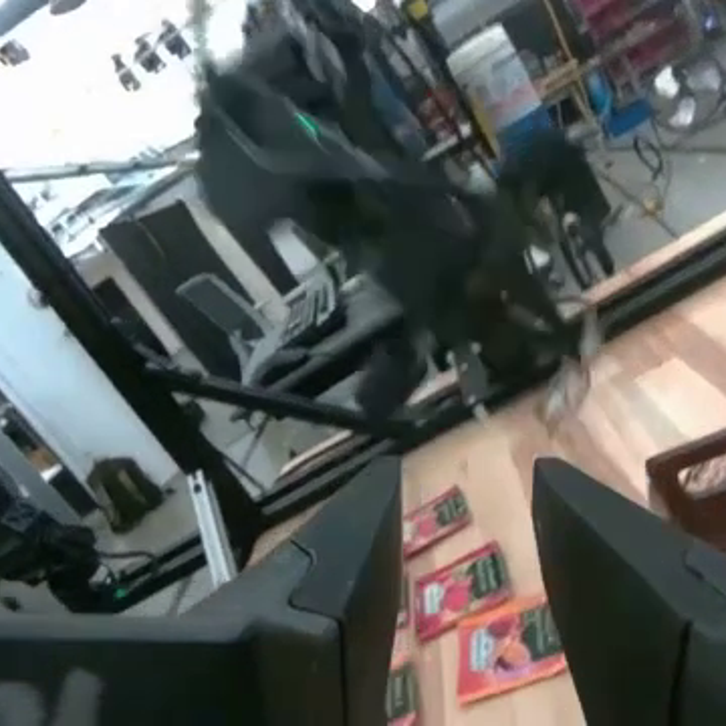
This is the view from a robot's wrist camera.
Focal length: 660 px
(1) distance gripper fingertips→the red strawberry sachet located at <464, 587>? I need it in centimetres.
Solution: From the end effector fingertips to the red strawberry sachet located at <464, 587> it is 39.3 centimetres.
